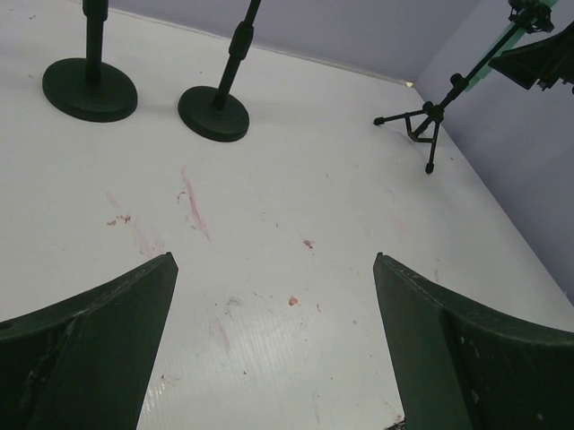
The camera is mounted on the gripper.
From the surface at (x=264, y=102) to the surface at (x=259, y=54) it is 0.163 m.
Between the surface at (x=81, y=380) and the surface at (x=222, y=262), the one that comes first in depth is the surface at (x=81, y=380).
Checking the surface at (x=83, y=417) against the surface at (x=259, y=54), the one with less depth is the surface at (x=83, y=417).
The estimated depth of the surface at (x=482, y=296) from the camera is 0.583 m.
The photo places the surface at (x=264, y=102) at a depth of 0.628 m.
